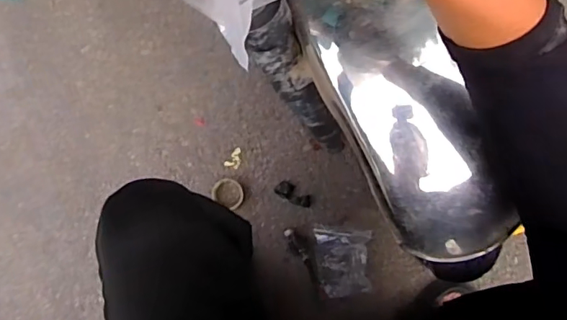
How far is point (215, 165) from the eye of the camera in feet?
2.86

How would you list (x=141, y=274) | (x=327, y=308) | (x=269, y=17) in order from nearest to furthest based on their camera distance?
(x=269, y=17)
(x=141, y=274)
(x=327, y=308)

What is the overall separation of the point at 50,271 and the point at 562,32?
898 millimetres

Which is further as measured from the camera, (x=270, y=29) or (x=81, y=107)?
(x=81, y=107)

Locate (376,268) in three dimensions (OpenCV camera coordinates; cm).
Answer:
(15.7, 18.3, 84.1)

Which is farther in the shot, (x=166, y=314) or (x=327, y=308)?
(x=327, y=308)

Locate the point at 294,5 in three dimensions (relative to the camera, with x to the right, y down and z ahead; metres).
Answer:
(0.009, -0.127, 0.410)

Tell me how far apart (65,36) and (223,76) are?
0.30m

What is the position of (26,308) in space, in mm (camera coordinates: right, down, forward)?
(-457, 263, 901)

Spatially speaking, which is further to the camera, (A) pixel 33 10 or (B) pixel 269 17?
(A) pixel 33 10

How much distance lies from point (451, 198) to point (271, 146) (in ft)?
1.67

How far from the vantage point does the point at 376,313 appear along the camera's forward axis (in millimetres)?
843

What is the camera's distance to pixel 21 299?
905mm

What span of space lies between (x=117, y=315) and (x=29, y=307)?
47.6cm

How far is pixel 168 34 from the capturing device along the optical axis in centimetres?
88.8

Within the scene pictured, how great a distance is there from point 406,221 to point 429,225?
0.062ft

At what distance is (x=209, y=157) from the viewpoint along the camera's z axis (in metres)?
0.87

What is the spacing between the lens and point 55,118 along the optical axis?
2.971 ft

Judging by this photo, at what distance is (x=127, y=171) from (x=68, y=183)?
106 millimetres

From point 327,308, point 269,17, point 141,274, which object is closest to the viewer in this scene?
point 269,17

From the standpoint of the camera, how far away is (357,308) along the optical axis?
2.758ft

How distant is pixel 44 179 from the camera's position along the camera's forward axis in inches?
35.30

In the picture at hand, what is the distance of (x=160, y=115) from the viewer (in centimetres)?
89.2
